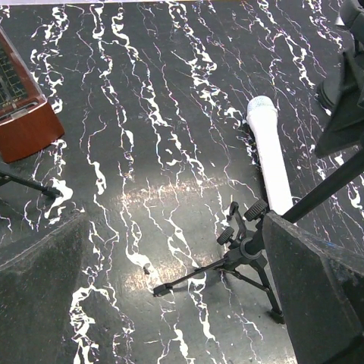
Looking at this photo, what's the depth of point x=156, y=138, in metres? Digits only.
0.463
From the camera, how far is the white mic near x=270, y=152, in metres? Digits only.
0.446
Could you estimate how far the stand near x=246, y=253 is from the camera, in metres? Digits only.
0.292
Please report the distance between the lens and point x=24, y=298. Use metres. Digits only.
0.087
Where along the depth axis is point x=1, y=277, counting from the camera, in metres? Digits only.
0.076
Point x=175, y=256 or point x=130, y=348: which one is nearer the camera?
point x=130, y=348
